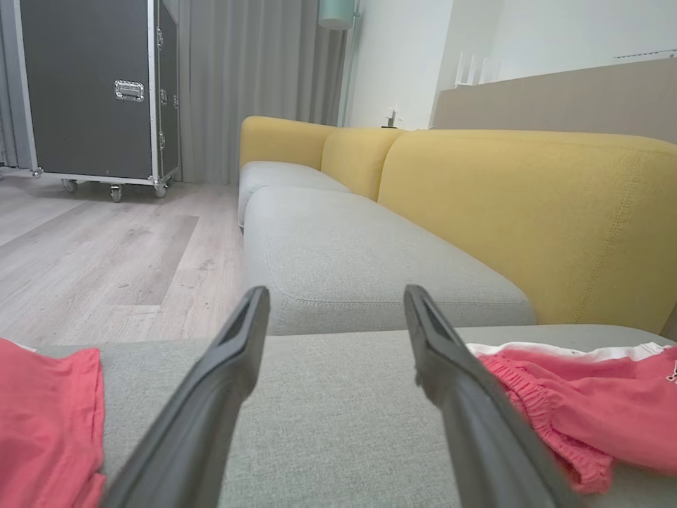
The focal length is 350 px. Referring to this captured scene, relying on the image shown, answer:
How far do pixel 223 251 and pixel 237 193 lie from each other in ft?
4.740

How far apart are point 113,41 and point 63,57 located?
289 mm

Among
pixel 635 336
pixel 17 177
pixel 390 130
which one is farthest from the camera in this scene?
pixel 17 177

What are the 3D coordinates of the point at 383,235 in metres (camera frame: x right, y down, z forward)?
(0.117, -0.047, 0.886)

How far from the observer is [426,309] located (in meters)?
0.095

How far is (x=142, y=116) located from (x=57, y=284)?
1.384 metres

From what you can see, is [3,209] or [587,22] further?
[3,209]

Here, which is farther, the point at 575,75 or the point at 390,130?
the point at 390,130

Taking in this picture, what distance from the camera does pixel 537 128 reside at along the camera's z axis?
3.897ft

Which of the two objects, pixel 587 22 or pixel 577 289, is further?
pixel 587 22

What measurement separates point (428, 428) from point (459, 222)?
86.6cm

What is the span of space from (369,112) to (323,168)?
0.572 m

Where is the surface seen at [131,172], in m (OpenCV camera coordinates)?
(-1.322, -0.522, 2.193)

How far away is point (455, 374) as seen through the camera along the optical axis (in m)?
0.073

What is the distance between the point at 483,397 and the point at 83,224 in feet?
7.039

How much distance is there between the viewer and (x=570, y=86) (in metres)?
1.079

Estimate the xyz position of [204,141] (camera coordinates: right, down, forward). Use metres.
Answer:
(-1.244, -1.049, 3.236)

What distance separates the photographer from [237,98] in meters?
3.204

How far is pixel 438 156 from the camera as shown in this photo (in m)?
1.201

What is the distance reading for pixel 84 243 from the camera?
4.941ft

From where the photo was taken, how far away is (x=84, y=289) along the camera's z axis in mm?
1131

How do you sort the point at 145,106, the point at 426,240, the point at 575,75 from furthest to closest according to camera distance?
the point at 145,106, the point at 575,75, the point at 426,240

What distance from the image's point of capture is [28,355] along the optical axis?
0.810 feet
